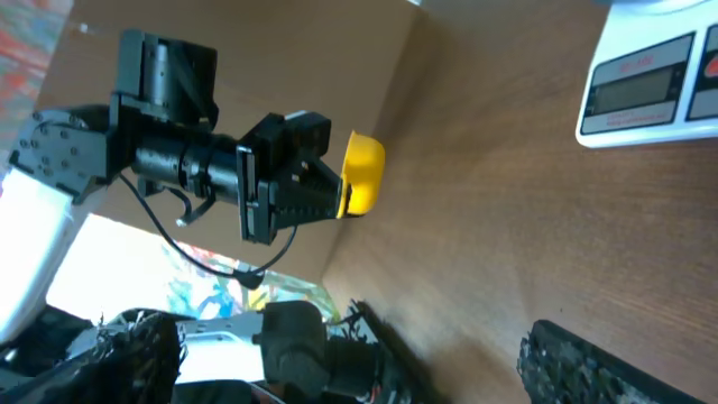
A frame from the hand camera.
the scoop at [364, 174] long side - 6cm
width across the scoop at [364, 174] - 3cm
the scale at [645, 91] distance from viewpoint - 23cm
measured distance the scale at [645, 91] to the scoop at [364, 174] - 19cm
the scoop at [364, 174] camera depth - 27cm
